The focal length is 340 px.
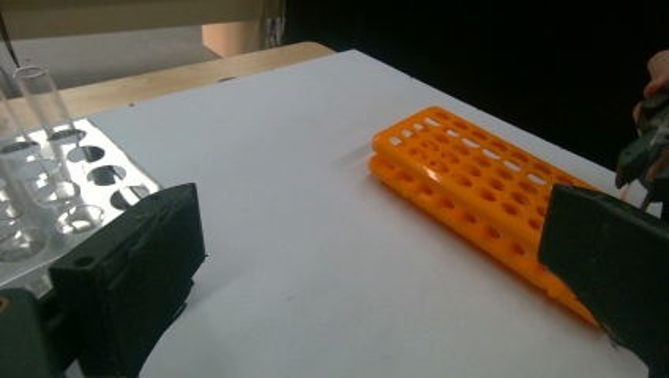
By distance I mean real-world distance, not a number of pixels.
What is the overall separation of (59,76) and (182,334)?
6.511 ft

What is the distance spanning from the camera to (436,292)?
25.8cm

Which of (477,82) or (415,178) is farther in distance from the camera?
(477,82)

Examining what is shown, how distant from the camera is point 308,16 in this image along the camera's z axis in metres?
1.396

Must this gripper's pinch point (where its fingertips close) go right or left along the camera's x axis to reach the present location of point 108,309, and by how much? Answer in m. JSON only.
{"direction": "left", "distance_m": 0.047}

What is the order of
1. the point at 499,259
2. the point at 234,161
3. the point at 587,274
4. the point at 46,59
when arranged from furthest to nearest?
the point at 46,59 → the point at 234,161 → the point at 499,259 → the point at 587,274

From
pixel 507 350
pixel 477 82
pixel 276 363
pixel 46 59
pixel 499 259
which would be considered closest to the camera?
pixel 276 363

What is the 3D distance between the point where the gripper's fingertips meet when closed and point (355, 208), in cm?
20.0

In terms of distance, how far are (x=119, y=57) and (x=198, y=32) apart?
0.571 m

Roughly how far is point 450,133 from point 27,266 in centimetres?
33.8

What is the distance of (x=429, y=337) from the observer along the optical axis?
9.03 inches

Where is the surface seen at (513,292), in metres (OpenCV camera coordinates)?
(0.142, 0.082, 0.270)

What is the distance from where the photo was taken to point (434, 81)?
3.884 ft

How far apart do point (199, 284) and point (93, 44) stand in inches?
91.08

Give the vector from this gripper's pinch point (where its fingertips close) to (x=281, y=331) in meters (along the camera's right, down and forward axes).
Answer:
(-0.043, 0.088, 0.103)

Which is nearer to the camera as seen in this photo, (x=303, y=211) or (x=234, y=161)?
(x=303, y=211)

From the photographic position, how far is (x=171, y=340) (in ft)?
0.651

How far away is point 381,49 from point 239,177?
115.1cm

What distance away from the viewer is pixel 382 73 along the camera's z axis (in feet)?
1.834

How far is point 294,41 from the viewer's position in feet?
4.806

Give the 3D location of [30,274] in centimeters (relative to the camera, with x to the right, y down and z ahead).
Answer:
(-12.6, 3.6, 14.1)

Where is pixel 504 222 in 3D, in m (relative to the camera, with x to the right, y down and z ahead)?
(0.130, 0.026, 0.261)

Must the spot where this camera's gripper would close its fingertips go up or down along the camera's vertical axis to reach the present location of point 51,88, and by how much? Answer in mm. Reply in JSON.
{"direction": "up", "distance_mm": 57}

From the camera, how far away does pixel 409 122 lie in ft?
1.136

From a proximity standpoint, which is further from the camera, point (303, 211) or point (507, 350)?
point (303, 211)

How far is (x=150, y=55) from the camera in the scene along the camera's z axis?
1.949 m

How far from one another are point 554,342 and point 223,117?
36.8 cm
